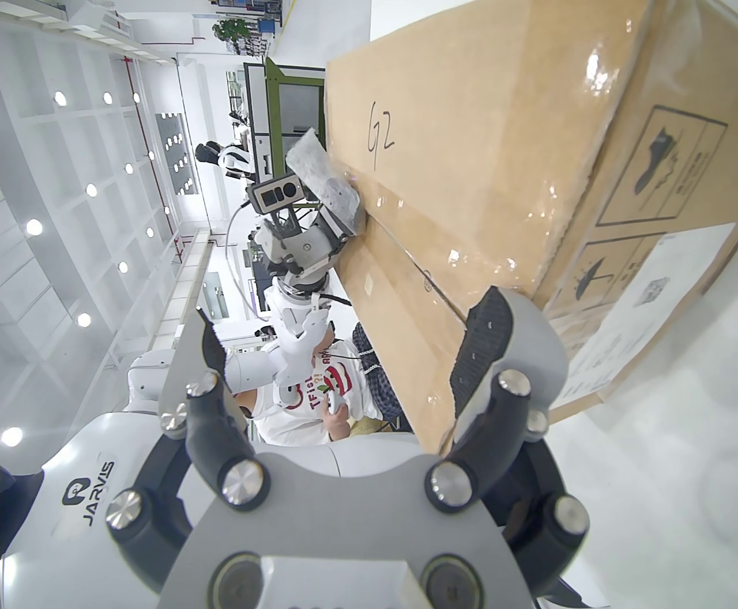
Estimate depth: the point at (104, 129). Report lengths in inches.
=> About 178.7 inches.
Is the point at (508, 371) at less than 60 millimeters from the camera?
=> No.
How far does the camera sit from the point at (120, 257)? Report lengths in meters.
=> About 4.718 meters.
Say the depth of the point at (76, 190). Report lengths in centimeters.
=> About 397.7 centimeters.
